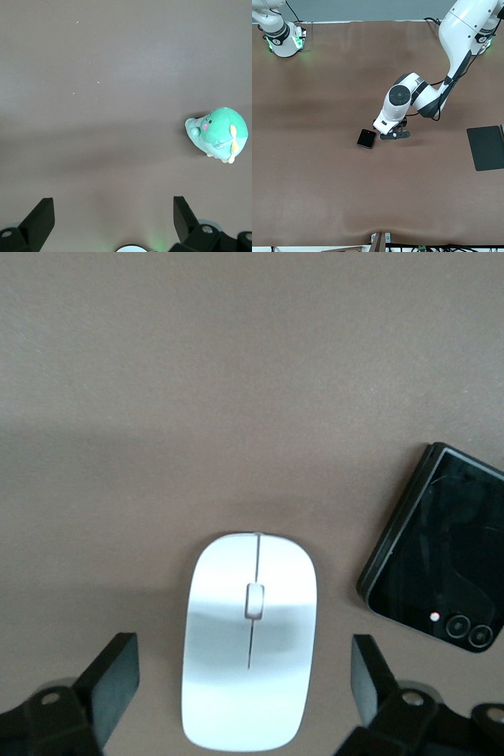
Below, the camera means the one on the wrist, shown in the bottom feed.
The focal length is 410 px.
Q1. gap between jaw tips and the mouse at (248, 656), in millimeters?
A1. roughly 13 millimeters

